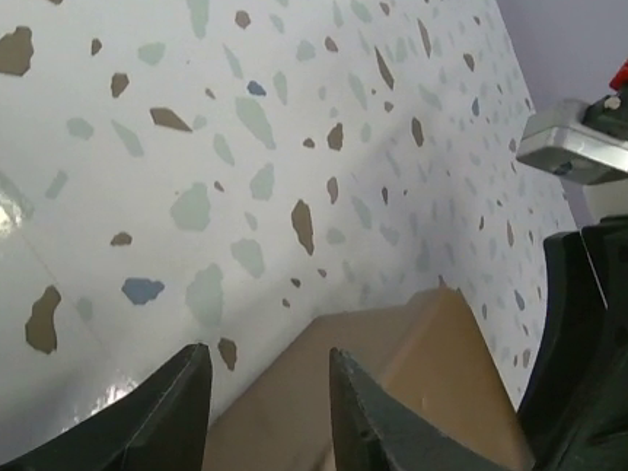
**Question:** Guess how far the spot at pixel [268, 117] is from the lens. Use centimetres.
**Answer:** approx. 25.5cm

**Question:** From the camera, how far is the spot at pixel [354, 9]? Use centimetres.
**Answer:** approx. 33.3cm

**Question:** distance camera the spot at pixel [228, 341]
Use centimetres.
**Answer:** approx. 21.1cm

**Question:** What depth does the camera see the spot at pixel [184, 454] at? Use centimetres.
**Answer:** approx. 10.6cm

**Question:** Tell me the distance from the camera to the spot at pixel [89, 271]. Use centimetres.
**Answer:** approx. 17.4cm

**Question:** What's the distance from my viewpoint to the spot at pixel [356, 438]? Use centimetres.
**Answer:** approx. 8.7cm

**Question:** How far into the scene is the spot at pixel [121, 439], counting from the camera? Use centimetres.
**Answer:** approx. 8.3cm

